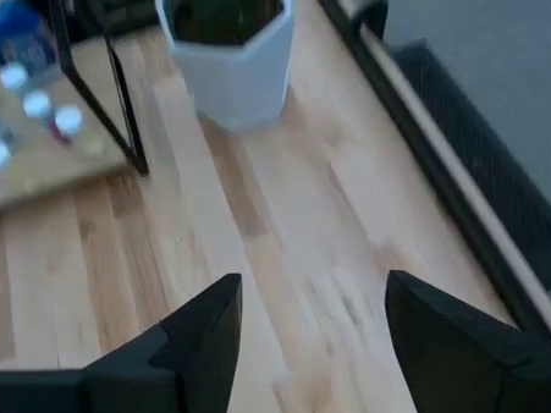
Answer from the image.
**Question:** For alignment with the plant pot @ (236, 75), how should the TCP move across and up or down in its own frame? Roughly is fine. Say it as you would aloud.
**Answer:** left by five centimetres / up by six centimetres

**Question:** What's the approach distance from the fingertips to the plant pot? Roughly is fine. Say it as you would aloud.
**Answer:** thirty-three centimetres

